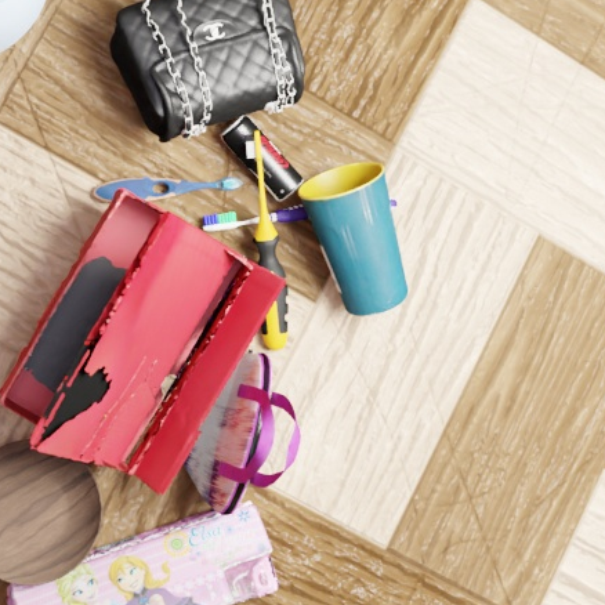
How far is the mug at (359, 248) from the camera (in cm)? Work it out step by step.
Edges: (338, 166), (368, 315)
Physical size across the view: about 13.5 cm
Apparent size = sqrt((368 - 338)^2 + (315 - 166)^2) = 152 px
Focal length: about 1270 px
Distance = focal length * physical size / apparent size = 1270 * 13.5 / 152 = 112.8 cm
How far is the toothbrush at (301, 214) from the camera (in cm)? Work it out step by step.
Edges: (201, 224), (397, 200)
Physical size across the view: about 17.9 cm
Apparent size = sqrt((397 - 201)^2 + (224 - 200)^2) = 197 px
Distance = focal length * physical size / apparent size = 1270 * 17.9 / 197 = 115.4 cm
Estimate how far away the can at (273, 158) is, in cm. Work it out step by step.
Edges: (229, 122), (292, 195)
Physical size across the view: about 8.6 cm
Apparent size = sqrt((292 - 229)^2 + (195 - 122)^2) = 96 px
Distance = focal length * physical size / apparent size = 1270 * 8.6 / 96 = 113.8 cm
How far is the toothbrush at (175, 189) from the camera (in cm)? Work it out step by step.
Edges: (92, 190), (239, 187)
Physical size across the view: about 13.0 cm
Apparent size = sqrt((239 - 92)^2 + (190 - 187)^2) = 147 px
Distance = focal length * physical size / apparent size = 1270 * 13.0 / 147 = 112.3 cm
